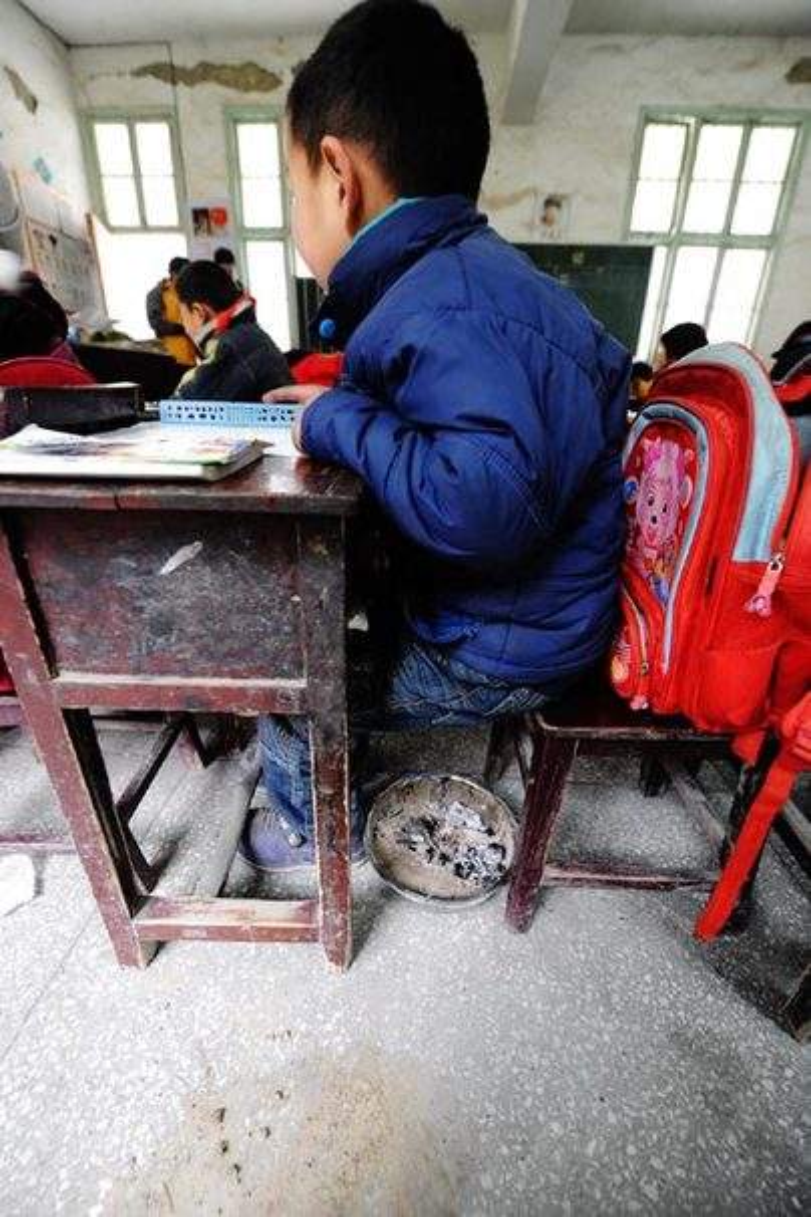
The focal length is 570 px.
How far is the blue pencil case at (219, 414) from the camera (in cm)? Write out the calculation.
Edge pixels: (158, 410), (296, 417)
True size ~ 26.7 cm
Apparent size = sqrt((296 - 158)**2 + (417 - 410)**2) = 138 px
Depth = focal length * true size / apparent size = 570 * 26.7 / 138 = 110.3 cm
